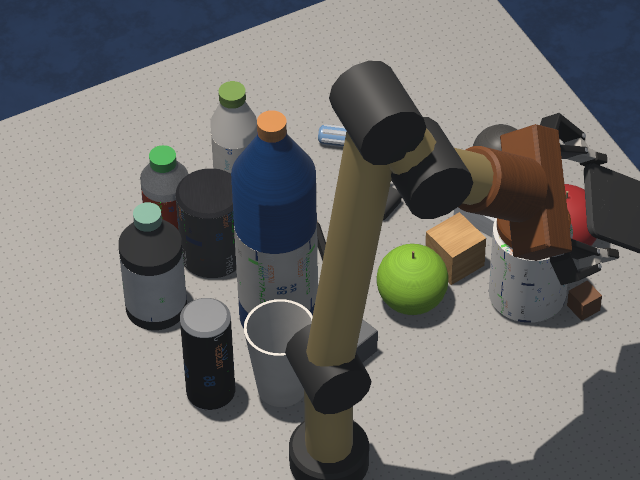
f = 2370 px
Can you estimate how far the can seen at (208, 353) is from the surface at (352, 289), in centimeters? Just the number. 27
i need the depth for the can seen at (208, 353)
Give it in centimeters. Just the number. 246
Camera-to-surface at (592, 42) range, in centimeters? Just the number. 378
